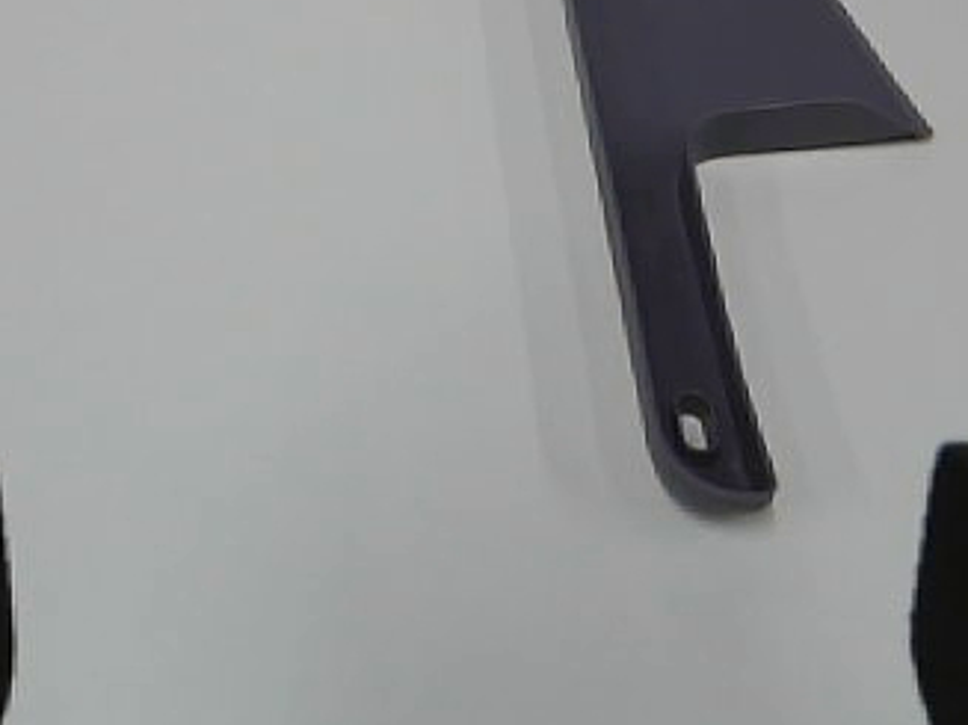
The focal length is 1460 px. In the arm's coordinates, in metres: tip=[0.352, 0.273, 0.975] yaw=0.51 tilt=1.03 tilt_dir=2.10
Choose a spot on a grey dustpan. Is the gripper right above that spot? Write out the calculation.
Grey dustpan: pixel (700, 31)
Where the gripper would land: below the image
Error right in the image ≈ 0.092 m
Error up in the image ≈ 0.326 m
Image right, in the arm's axes = (cos(yaw), sin(yaw)) = (cos(0.51), sin(0.51)) = (0.873, 0.488)
Image up, in the arm's axes = (-sin(yaw), cos(yaw)) = (-0.488, 0.873)
Move = error right × image right + error up × image up = 0.092 × (0.873, 0.488) + 0.326 × (-0.488, 0.873) = (-0.079, 0.329) m
Target = tip + move = (0.352, 0.273) + (-0.079, 0.329) = (0.273, 0.602) m
Distance to move = √((-0.079)² + 0.329²) = 0.338 m
Lined up (within 0.02 m)? 0.338 ≥ 0.02, so no
